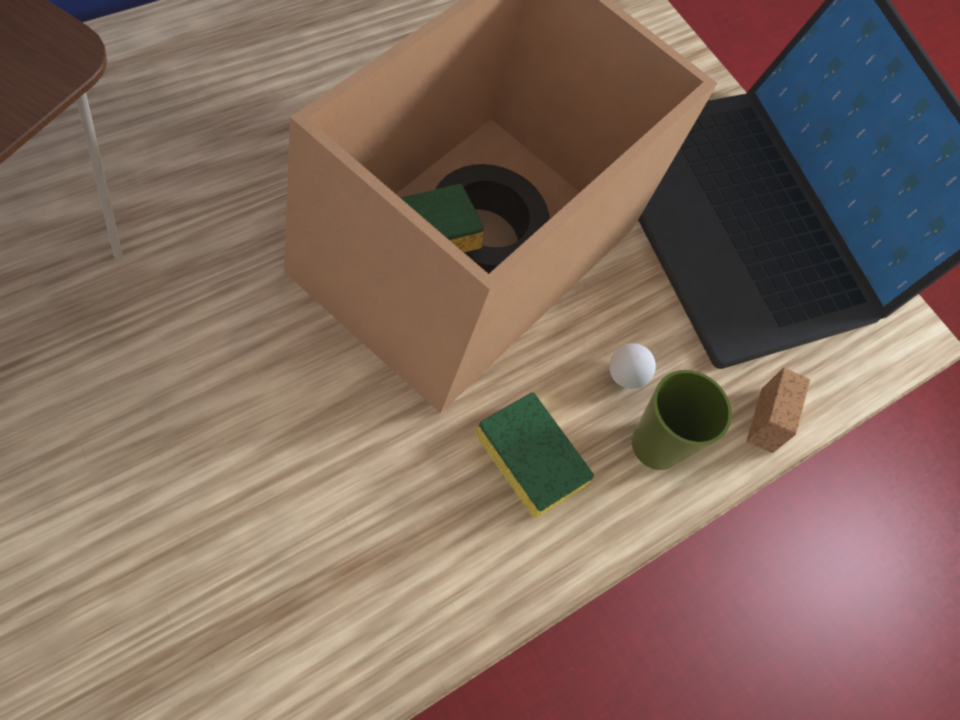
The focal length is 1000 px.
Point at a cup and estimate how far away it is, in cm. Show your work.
Pixel: (685, 416)
Opposite edges: (632, 443), (722, 390)
Size in pixels = √((722 - 632)² + (443 - 390)²) = 104 px
Actual size ≈ 9.5 cm
Depth = focal length · actual size / size in pixels = 1000 · 9.5 / 104 = 91.3 cm
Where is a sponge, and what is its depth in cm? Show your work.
Pixel: (533, 454)
Opposite edges: (503, 409), (565, 499)
Size in pixels = √((565 - 503)² + (499 - 409)²) = 109 px
Actual size ≈ 9.5 cm
Depth = focal length · actual size / size in pixels = 1000 · 9.5 / 109 = 87.2 cm
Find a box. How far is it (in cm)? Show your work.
Pixel: (778, 410)
Opposite edges: (767, 450), (790, 370)
Size in pixels = √((790 - 767)² + (450 - 370)²) = 83 px
Actual size ≈ 7.8 cm
Depth = focal length · actual size / size in pixels = 1000 · 7.8 / 83 = 94.0 cm
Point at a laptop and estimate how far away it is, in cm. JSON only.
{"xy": [814, 190], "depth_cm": 107.8}
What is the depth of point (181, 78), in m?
1.007
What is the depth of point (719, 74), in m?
1.160
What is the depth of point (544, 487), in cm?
85.6
